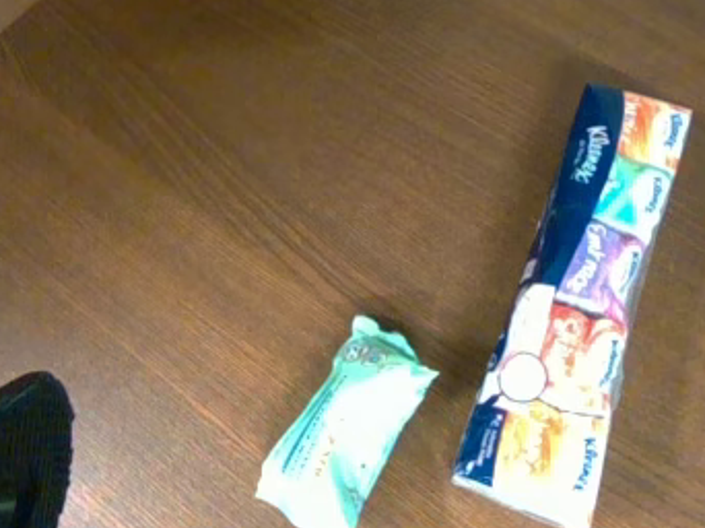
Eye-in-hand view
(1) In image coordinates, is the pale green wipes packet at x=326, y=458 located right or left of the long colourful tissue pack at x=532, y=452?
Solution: left
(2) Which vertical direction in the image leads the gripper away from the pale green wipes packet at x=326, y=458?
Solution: up
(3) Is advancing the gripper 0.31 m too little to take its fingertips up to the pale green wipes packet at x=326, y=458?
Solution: no
